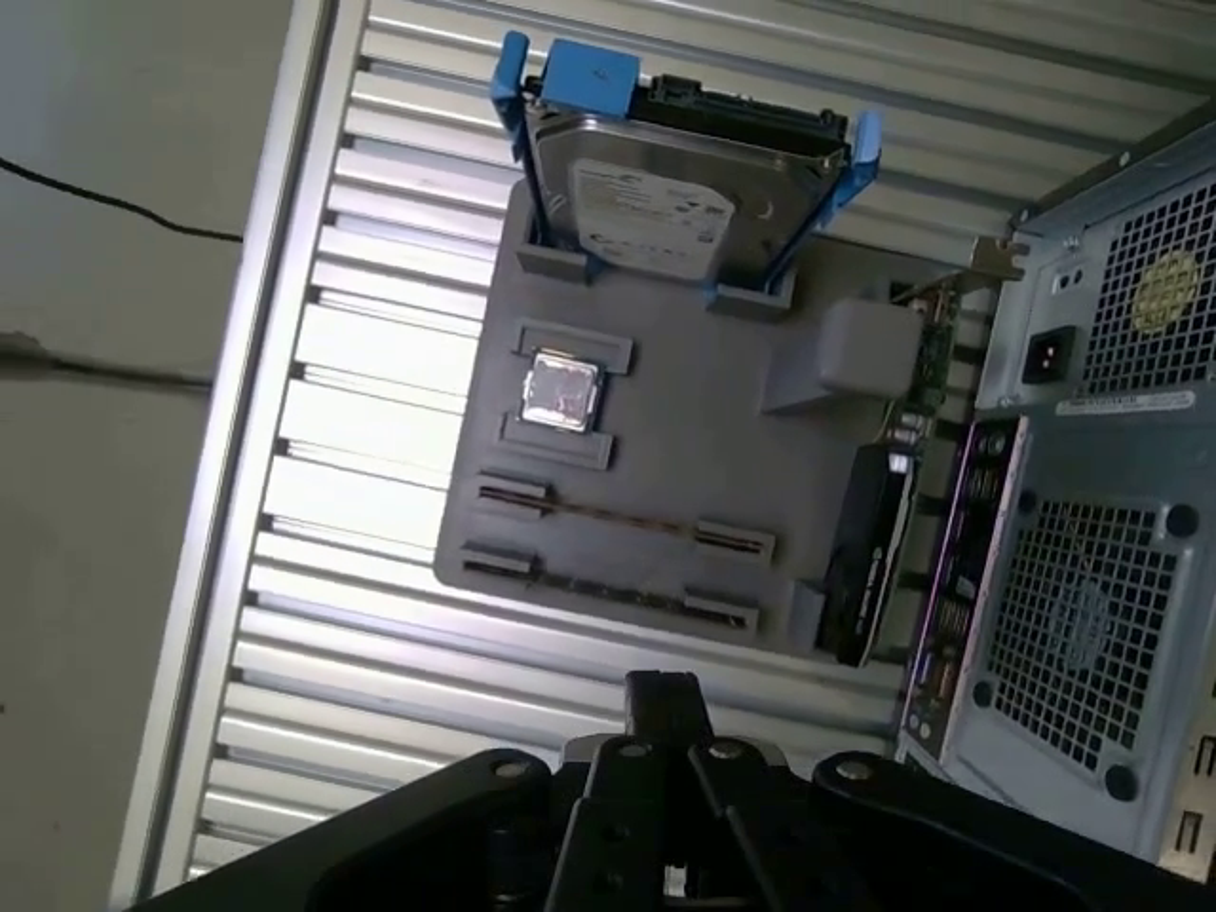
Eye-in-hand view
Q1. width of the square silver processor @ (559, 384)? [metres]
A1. About 0.035 metres.

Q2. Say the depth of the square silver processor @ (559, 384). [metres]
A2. About 0.360 metres.

